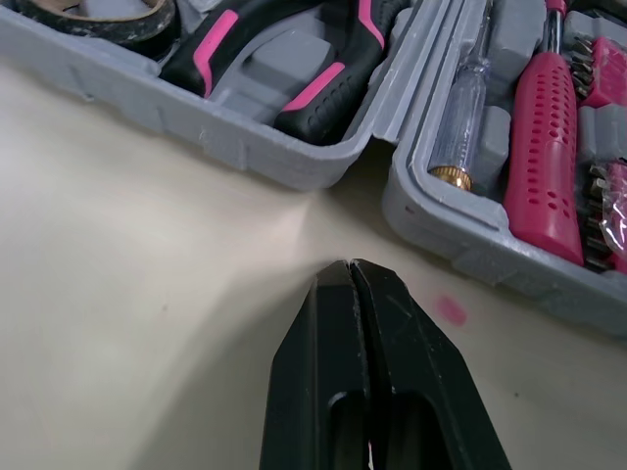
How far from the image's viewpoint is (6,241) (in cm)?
8.7

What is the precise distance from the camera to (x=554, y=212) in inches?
3.80

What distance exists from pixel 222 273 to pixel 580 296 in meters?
0.087

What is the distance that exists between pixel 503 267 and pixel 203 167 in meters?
0.082

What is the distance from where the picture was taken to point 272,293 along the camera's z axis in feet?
0.305

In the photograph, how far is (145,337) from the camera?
0.083 metres

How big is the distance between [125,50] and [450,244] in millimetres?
99

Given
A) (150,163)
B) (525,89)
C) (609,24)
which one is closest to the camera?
(150,163)

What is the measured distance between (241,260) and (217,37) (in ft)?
0.202

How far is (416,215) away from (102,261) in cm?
7.4

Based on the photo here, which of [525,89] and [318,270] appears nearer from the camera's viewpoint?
[318,270]

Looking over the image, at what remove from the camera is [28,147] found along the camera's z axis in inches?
3.72

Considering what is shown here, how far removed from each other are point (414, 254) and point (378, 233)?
1.2cm

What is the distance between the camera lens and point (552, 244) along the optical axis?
92 mm

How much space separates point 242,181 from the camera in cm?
10.6

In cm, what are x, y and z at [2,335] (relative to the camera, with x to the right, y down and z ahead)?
(-6.4, 2.0, 7.8)

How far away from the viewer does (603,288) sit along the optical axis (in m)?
0.090

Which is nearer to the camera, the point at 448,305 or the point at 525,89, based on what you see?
the point at 448,305

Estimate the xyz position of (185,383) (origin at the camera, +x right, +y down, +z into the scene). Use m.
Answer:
(-0.028, 0.031, 0.081)

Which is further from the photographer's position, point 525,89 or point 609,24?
point 609,24

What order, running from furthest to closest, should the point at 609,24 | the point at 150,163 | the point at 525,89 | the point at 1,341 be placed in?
1. the point at 609,24
2. the point at 525,89
3. the point at 150,163
4. the point at 1,341

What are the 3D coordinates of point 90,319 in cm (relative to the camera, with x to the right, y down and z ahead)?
(-4.9, 1.8, 8.2)

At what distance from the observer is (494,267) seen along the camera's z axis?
0.096m
